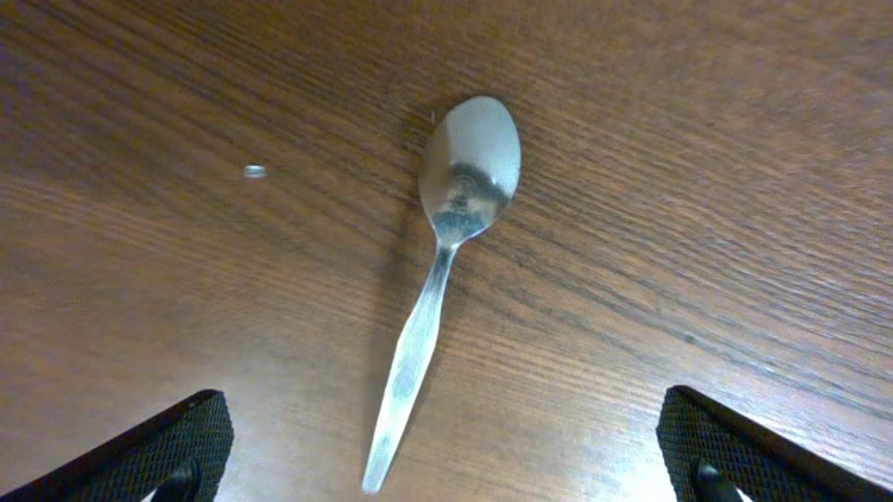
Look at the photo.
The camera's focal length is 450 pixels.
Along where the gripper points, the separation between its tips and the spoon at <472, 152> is 2.3 in.
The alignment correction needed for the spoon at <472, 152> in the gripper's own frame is 0.3 in to the right and 1.6 in up.
